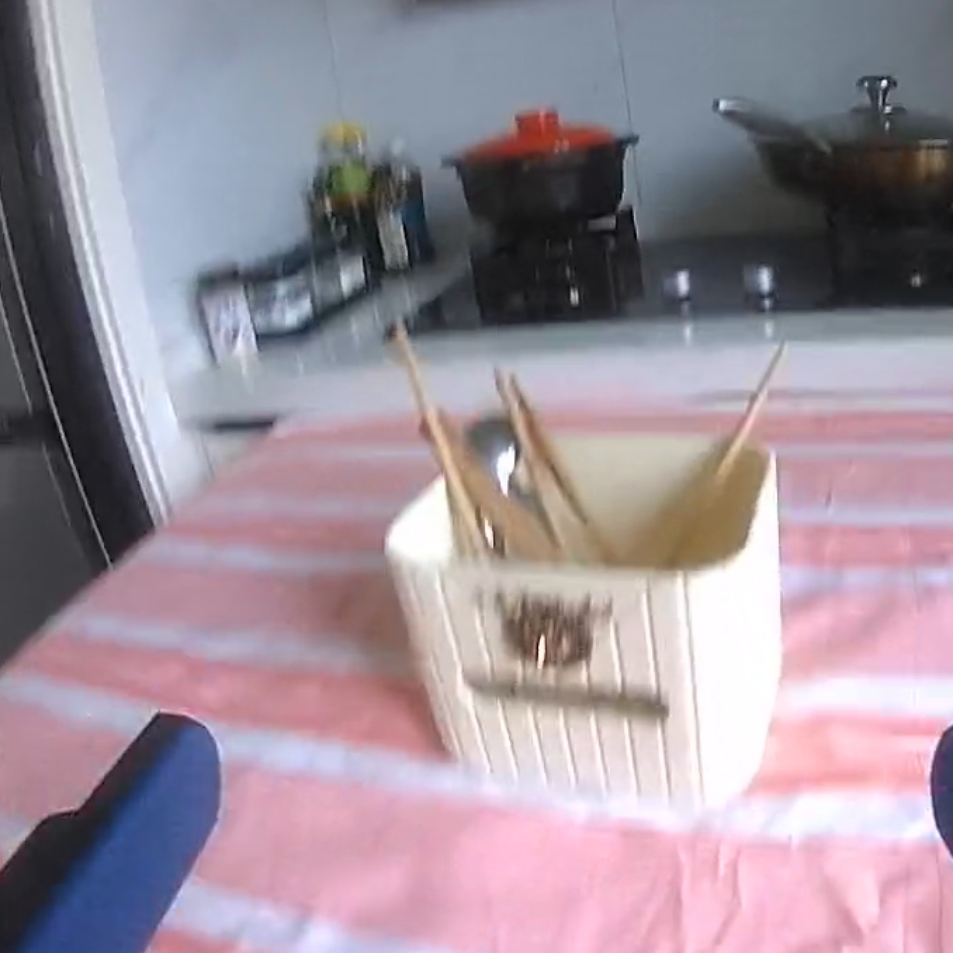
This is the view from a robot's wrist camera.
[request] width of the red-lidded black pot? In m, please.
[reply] 0.204 metres.
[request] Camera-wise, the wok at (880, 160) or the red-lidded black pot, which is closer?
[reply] The wok.
